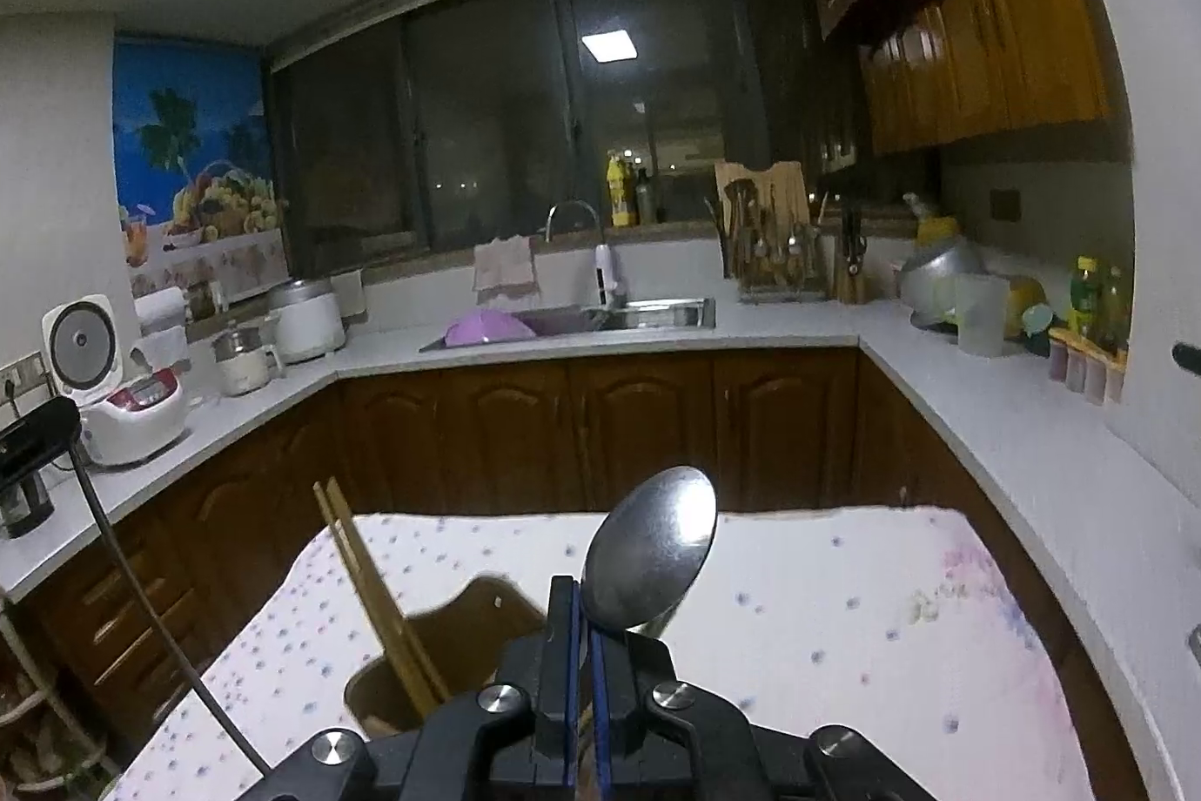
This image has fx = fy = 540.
Considering only the image's vertical axis, to reach the rice cooker at 305,319, which way does the spoon at 649,548 need to move?
Answer:
Up
I need the spoon at 649,548 at the rice cooker at 305,319. Do I move it left or right in the picture?
Answer:
Left
Can you confirm whether the spoon at 649,548 is wider than 2 inches? Return a boolean.
Answer:
False
hey, quick one: if someone slid the rice cooker at 305,319 over to the spoon at 649,548, would it be getting closer to the camera or farther from it?
Answer:
Closer
